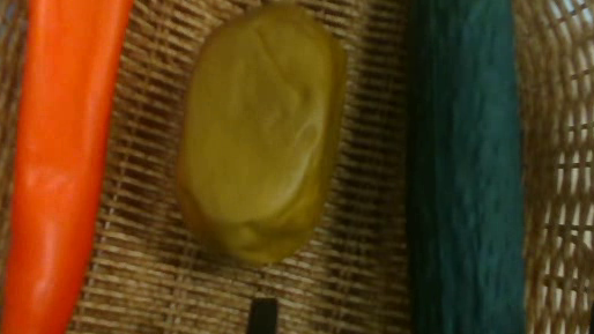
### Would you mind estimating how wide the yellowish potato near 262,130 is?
approx. 52 millimeters

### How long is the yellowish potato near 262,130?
approx. 88 millimeters

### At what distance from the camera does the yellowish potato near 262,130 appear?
approx. 216 millimeters

